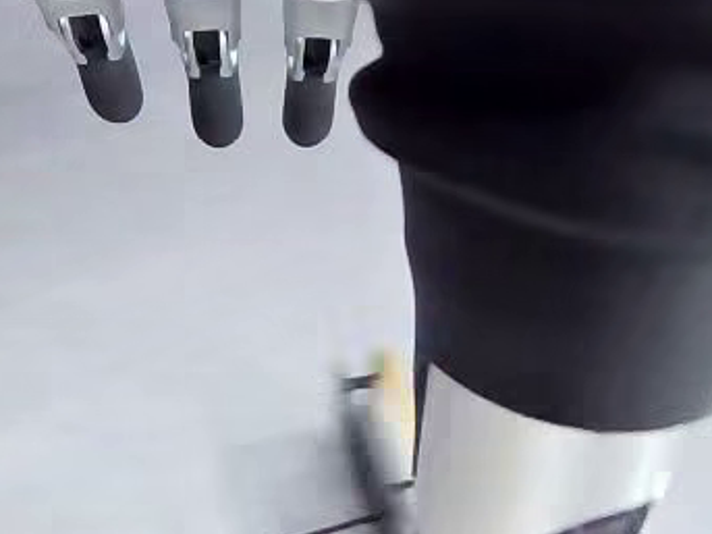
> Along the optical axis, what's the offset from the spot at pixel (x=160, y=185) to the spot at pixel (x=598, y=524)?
Approximately -739 mm
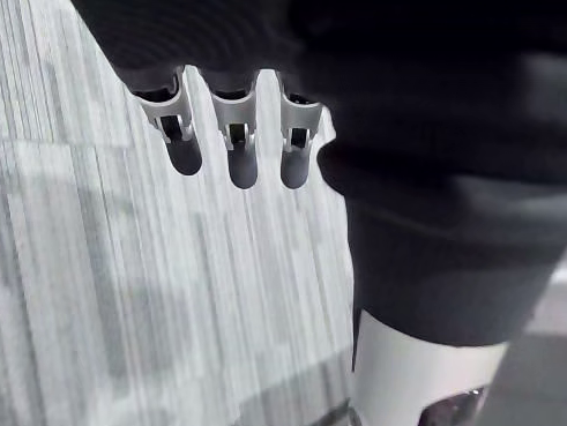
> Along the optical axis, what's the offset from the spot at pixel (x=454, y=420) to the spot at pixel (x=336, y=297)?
Approximately 937 mm
